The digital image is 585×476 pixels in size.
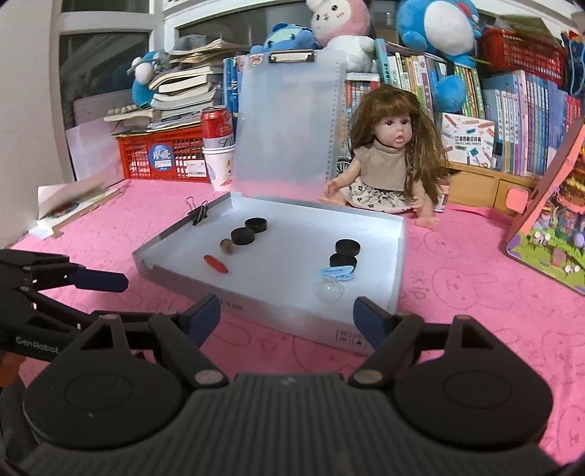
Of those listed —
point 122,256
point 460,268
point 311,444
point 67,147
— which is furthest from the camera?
point 67,147

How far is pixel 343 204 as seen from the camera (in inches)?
18.59

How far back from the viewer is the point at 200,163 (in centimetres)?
63.8

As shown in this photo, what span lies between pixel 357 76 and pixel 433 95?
16.2 cm

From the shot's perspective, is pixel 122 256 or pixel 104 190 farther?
pixel 104 190

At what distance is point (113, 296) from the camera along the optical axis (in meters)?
0.28

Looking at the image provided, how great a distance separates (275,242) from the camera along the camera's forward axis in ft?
1.25

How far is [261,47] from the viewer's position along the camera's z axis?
1.729ft

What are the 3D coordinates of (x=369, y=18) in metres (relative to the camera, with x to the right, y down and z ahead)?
(0.187, -0.506, 0.472)

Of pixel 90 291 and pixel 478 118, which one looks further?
pixel 478 118

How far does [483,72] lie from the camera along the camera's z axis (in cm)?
43.5

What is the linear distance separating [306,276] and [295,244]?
0.07 m

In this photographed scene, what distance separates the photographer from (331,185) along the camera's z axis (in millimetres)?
470

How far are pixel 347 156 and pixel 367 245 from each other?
0.21 m

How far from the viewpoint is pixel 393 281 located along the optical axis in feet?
0.97

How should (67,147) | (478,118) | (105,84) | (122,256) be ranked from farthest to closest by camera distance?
(105,84) → (67,147) → (478,118) → (122,256)

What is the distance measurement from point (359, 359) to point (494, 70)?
654 mm

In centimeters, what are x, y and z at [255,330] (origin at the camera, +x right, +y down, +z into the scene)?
(-3.3, 9.1, 24.4)

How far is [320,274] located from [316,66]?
41.2 centimetres

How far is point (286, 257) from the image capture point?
0.35 metres

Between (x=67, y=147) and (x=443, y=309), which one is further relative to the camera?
(x=67, y=147)

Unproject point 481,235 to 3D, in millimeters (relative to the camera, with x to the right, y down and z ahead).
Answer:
(332, 4, 387)

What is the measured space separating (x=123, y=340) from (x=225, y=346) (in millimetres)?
178
